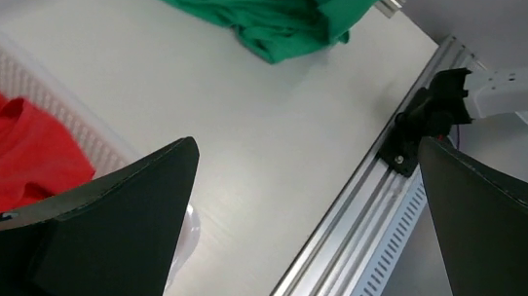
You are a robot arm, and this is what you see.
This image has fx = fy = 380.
Suppose a fan blew on the white perforated plastic basket at x=21, y=77 from the side that faces the centre of the picture. Which way would it get pushed, left or right? Format: JSON
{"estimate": "left"}
If each half of the frame held a separate inventory, which half's inventory, left or right, would be missing the red cloth at x=41, y=162? Format: JSON
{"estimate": "right"}
With x growing to the right, is centre_x minus the red cloth at x=41, y=162's x less than zero? Format: JSON
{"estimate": "no"}
